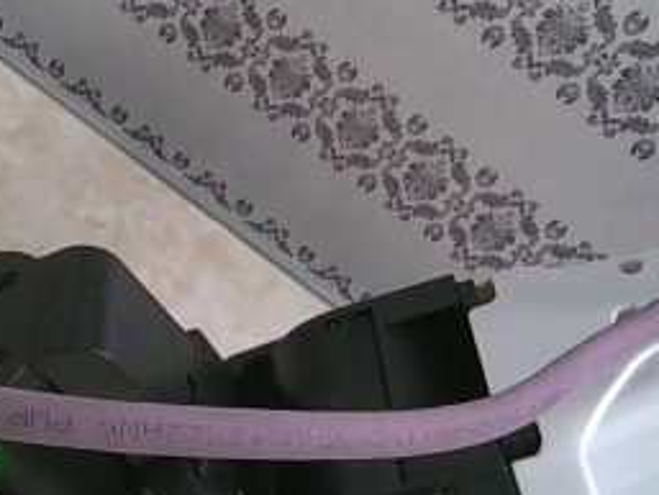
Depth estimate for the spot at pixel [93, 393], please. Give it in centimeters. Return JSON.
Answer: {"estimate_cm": 23}
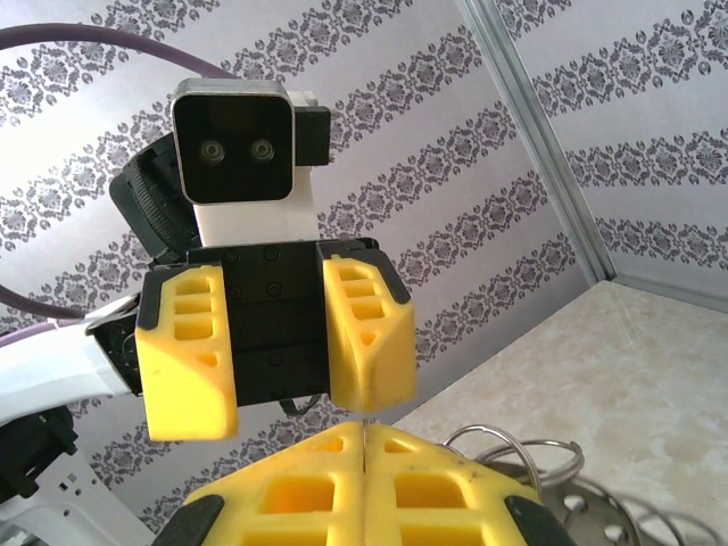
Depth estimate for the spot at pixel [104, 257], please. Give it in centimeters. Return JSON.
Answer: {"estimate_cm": 69}
